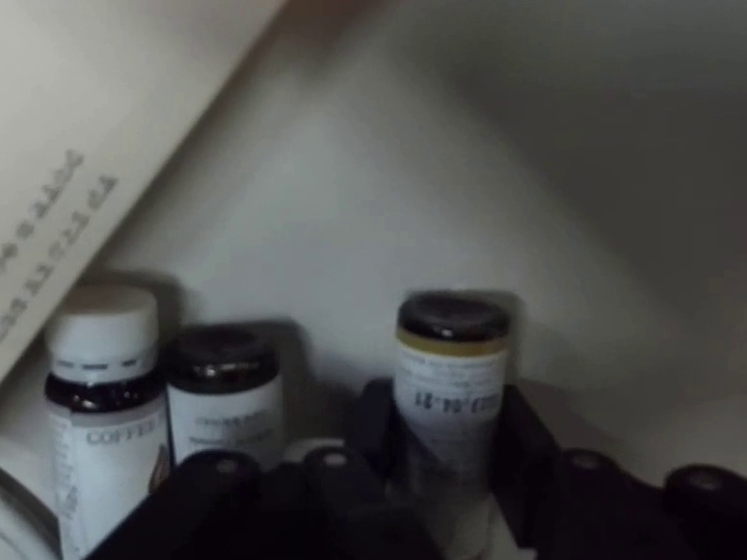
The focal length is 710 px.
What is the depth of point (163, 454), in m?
0.146
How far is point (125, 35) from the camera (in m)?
0.106
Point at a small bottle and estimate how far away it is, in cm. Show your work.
Location: (103, 384)
Endpoints: (54, 431), (166, 420)
Size in the image = sqrt((166 - 54)^2 + (431 - 420)^2) = 113 px
Actual size: about 2.1 cm
Distance from the camera = focal length * actual size / size in the image = 710 * 2.1 / 113 = 13.2 cm
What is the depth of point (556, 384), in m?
0.176
